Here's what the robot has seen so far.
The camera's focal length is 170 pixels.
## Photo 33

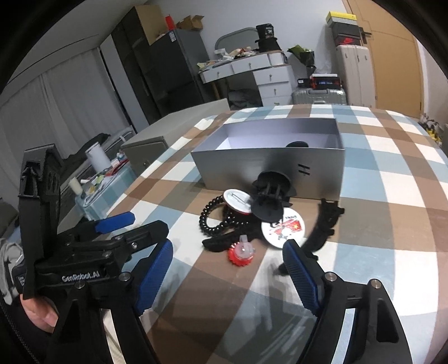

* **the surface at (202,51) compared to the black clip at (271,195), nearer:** The black clip at (271,195)
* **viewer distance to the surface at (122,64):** 1.805 metres
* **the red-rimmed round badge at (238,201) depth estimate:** 0.179 metres
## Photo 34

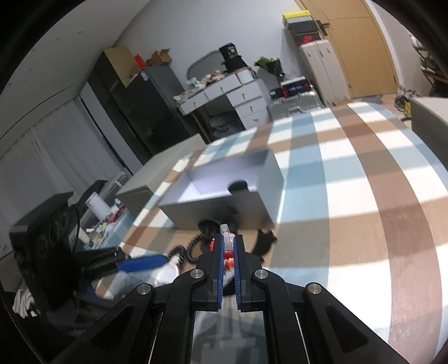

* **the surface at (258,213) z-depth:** 0.195 metres
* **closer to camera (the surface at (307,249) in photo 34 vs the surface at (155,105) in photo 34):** The surface at (307,249) in photo 34
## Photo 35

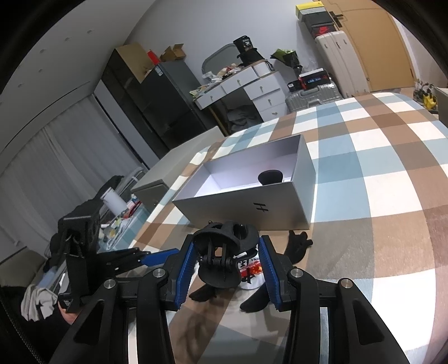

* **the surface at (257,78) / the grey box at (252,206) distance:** 1.620 metres
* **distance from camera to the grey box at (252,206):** 0.171 metres
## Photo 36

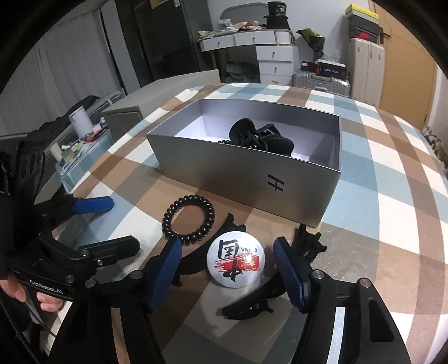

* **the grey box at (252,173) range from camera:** 0.124 metres
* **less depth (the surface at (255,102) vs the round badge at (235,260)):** The round badge at (235,260)
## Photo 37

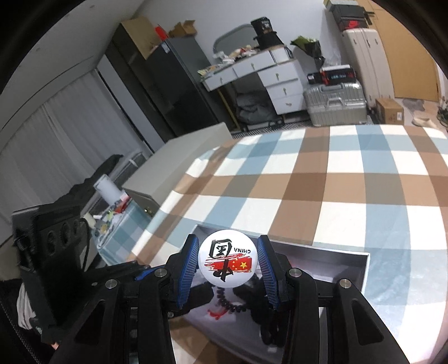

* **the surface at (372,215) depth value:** 0.154 metres
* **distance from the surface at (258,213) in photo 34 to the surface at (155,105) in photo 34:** 2.195 metres
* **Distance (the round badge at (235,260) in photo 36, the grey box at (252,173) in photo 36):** 0.063 metres
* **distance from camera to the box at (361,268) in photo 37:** 0.090 metres
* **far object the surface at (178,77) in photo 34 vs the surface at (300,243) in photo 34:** The surface at (178,77) in photo 34
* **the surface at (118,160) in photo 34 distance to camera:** 2.834 metres
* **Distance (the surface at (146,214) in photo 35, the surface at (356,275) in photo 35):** 0.977 metres
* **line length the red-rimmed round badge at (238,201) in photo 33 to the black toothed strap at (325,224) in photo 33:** 0.090 metres
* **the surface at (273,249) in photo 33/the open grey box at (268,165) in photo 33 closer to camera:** The surface at (273,249) in photo 33
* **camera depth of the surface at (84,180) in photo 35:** 2.360 metres
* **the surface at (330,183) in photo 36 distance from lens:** 0.093 metres
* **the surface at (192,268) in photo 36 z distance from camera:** 0.121 metres
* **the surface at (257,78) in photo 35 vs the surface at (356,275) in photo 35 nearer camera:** The surface at (356,275) in photo 35
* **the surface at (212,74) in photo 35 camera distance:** 1.557 metres
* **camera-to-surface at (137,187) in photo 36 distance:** 0.204 metres
